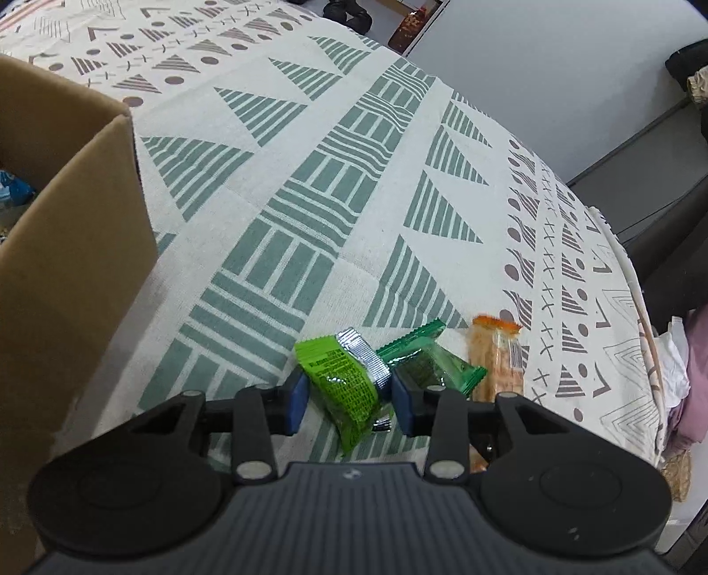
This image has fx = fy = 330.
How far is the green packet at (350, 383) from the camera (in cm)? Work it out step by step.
Physical span ≈ 2.1 cm
Edge pixels: (323, 397), (367, 375)
Span in the image = √((367 - 323)² + (397 - 375)²) = 49 px
Depth = focal length · physical span / span in the image = 330 · 2.1 / 49 = 14.1 cm
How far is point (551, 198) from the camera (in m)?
0.349
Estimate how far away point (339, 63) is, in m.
0.283
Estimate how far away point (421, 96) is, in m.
0.314
